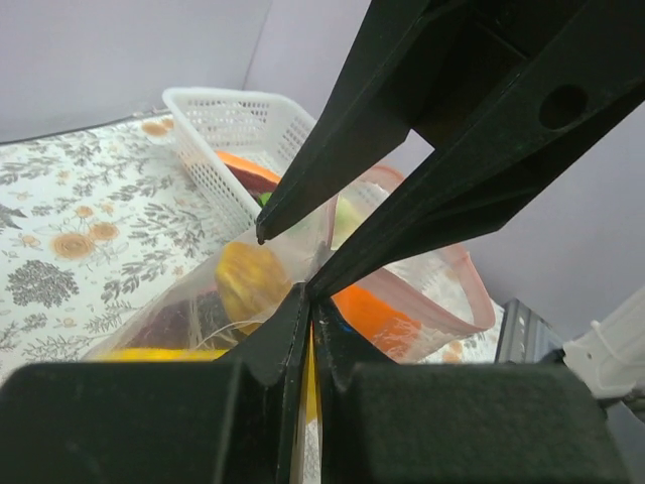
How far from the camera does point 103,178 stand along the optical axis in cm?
53.2

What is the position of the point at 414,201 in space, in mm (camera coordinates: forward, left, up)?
(101, -26, 11)

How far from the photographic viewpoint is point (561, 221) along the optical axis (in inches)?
27.38

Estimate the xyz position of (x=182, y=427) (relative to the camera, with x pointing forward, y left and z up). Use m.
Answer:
(0.030, 0.010, -0.014)

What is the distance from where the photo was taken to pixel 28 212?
0.446 metres

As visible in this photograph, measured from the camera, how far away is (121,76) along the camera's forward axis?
2.005 feet

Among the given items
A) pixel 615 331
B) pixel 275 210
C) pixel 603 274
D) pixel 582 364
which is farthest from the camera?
pixel 603 274

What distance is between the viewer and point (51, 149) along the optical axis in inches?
20.77

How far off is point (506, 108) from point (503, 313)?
2.514 ft

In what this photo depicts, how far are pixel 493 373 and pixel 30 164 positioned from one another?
605mm

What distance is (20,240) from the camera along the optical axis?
0.418 metres

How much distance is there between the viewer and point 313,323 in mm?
109

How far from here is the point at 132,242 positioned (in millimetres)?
481

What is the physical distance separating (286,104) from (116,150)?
0.979 feet

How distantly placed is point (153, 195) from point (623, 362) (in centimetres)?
61.3

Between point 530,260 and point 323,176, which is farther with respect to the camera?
point 530,260

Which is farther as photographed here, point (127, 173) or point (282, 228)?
point (127, 173)
